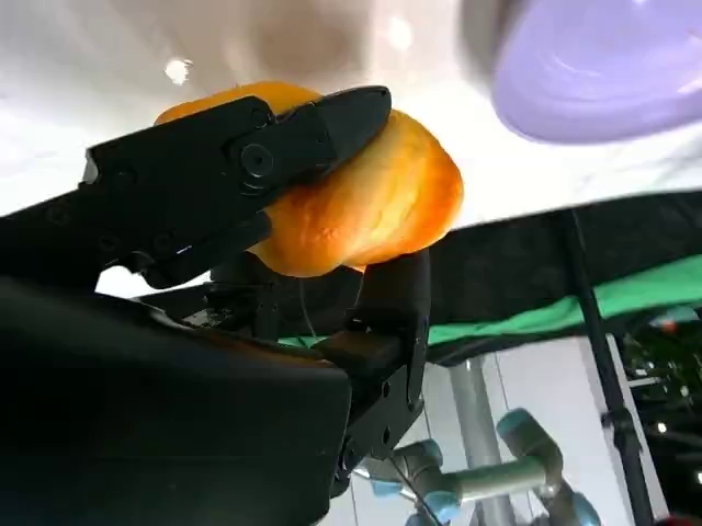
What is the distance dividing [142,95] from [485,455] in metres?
1.654

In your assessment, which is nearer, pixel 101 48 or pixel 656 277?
pixel 101 48

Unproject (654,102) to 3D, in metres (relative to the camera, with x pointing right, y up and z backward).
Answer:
(0.166, 0.091, -0.234)

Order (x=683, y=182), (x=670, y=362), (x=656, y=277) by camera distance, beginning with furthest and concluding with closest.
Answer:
(x=670, y=362), (x=656, y=277), (x=683, y=182)

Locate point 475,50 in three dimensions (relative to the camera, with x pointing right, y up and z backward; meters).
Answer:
(0.057, 0.100, -0.197)

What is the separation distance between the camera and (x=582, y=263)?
26.83 inches

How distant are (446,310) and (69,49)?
0.627 meters

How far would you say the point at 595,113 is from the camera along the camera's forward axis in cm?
23.7

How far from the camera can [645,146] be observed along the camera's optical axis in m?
0.331

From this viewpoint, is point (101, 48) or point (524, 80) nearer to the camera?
point (101, 48)

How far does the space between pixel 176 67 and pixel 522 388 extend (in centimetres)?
220.8

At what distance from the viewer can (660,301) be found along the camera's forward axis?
75.1cm

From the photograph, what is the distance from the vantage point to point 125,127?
0.677ft

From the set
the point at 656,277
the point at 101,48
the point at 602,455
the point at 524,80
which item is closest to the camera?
the point at 101,48

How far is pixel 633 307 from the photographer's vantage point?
757 millimetres

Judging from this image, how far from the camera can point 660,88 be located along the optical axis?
0.228 m

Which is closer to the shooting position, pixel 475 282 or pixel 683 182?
pixel 683 182

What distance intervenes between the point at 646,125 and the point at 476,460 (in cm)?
155.4

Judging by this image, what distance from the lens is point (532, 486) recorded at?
112.4 cm

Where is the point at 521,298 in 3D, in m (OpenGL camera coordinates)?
(0.276, -0.052, -0.695)

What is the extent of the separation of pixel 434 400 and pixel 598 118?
5.255 feet

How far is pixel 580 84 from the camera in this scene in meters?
0.222

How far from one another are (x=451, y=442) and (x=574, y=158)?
154.5 centimetres
